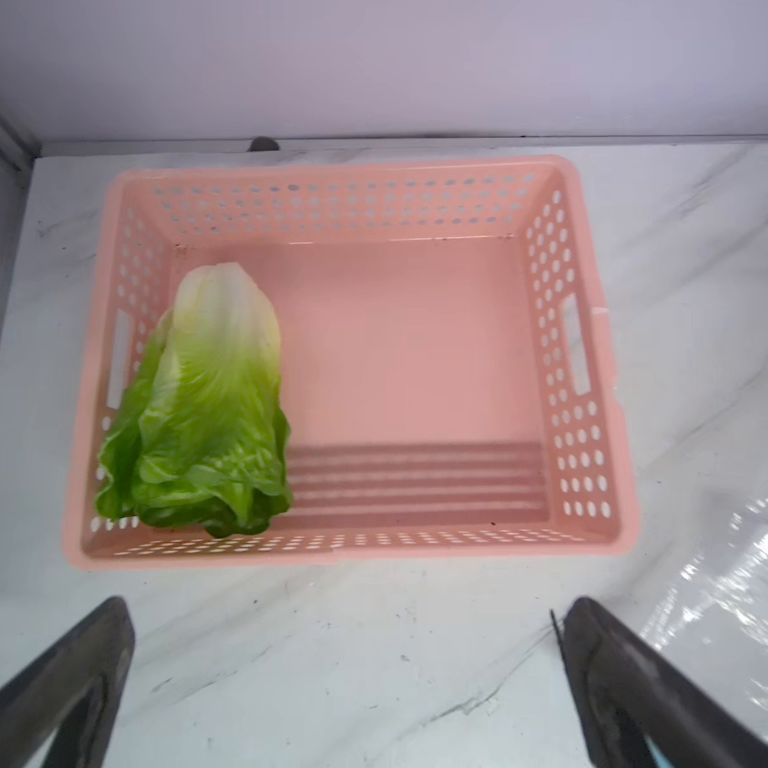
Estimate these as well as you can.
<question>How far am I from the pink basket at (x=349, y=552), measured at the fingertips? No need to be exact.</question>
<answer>The distance separating the pink basket at (x=349, y=552) from the fingertips is 6 inches.</answer>
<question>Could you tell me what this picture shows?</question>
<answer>A pink plastic basket with a leafy green vegetable at its left side sits on a white marble-patterned surface, with two dark gripper fingers at the bottom edge and some clear plastic at the right.</answer>
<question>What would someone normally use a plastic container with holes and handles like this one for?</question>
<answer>It is normally used for storing, organizing or carrying things.</answer>
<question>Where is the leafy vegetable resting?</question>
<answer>It is in the pink basket, on the left side.</answer>
